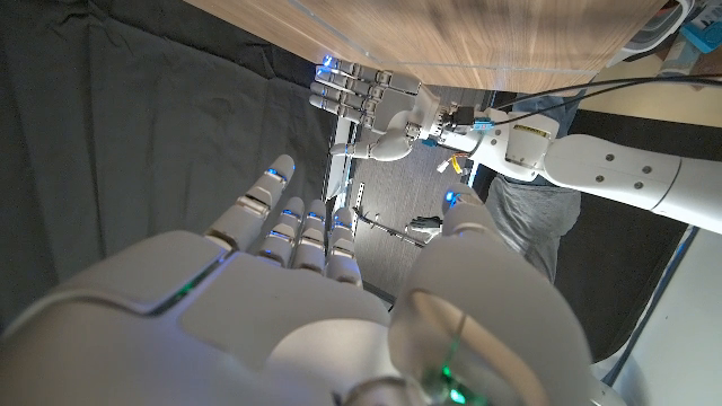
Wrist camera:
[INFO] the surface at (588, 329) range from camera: 147.0 cm
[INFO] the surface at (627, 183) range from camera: 28.3 cm
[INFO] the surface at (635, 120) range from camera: 125.1 cm
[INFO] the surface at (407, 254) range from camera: 186.7 cm
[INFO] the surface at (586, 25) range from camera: 31.3 cm
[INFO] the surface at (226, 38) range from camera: 64.5 cm
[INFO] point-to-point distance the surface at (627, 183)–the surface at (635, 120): 150.8 cm
